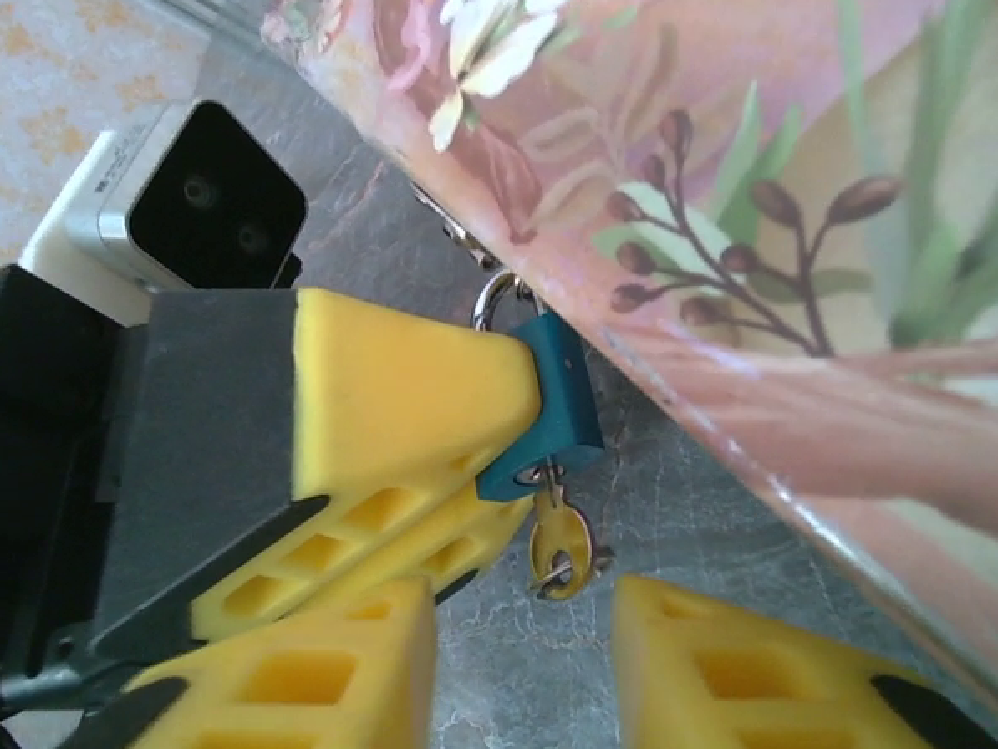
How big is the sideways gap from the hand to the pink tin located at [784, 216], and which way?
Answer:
Right 0.9in
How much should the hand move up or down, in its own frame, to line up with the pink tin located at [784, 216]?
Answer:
Up 2.3in
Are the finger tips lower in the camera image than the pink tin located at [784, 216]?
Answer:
Yes
